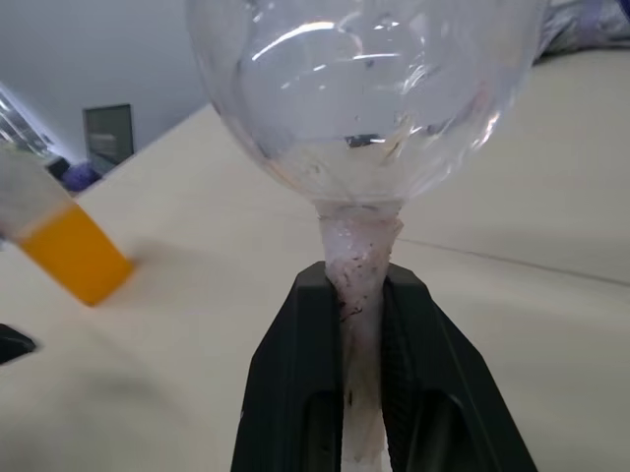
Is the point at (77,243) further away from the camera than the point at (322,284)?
yes
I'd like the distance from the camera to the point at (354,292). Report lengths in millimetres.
76 millimetres
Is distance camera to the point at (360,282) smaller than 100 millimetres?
yes
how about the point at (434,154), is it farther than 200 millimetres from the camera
no
